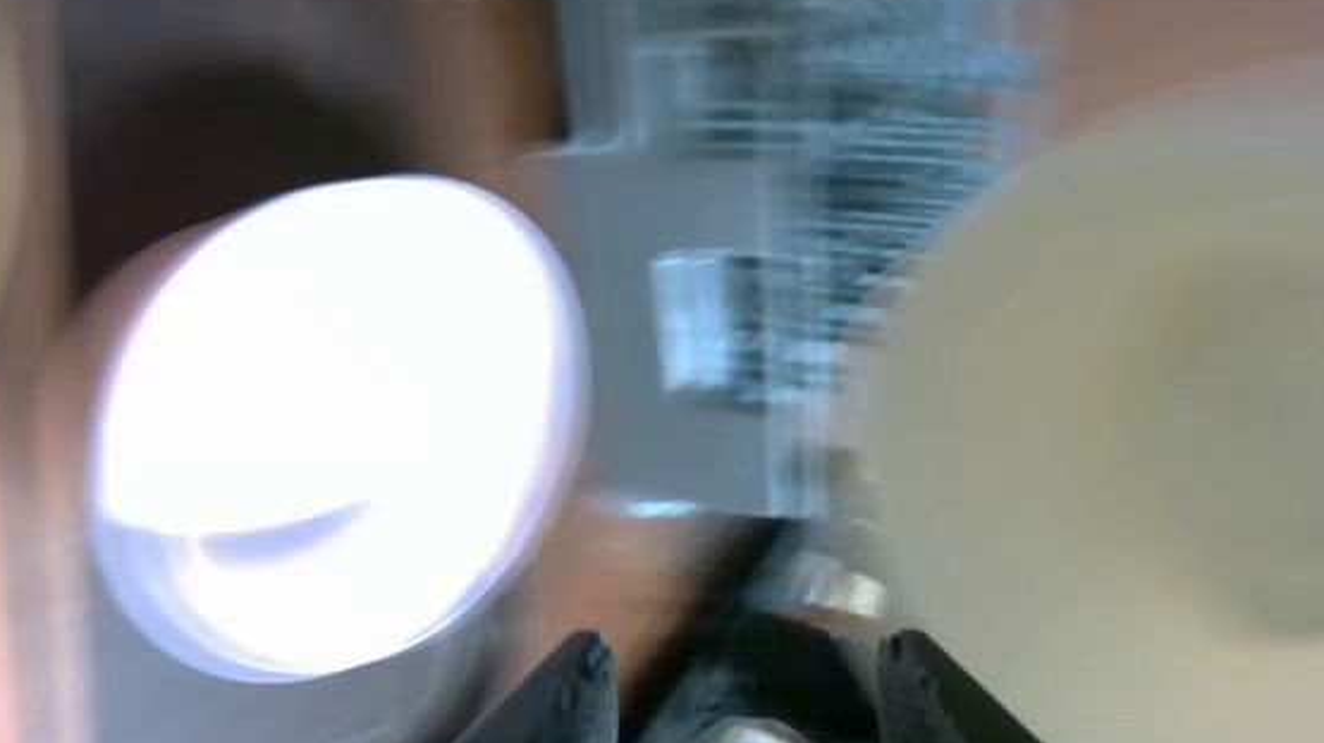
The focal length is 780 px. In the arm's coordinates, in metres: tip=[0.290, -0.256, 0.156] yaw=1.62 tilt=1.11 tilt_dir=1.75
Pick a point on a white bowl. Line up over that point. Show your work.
White bowl: at (328, 419)
Going straight down, the gripper lands at: (56, 433)
Gap right in the image ≈ 0.061 m
Gap up in the image ≈ -0.017 m
Image right, in the arm's axes = (cos(yaw), sin(yaw)) = (cos(1.62), sin(1.62)) = (-0.049, 0.999)
Image up, in the arm's axes = (-sin(yaw), cos(yaw)) = (-0.999, -0.049)
Move = gap right × image right + gap up × image up = 0.061 × (-0.049, 0.999) + (-0.017) × (-0.999, -0.049) = (0.014, 0.062) m
Goal = tip + move = (0.290, -0.256) + (0.014, 0.062) = (0.304, -0.194) m
Length of the move = √(0.014² + 0.062²) = 0.064 m
Lined up to begin with (within 0.02 m)? 0.064 ≥ 0.02, so no
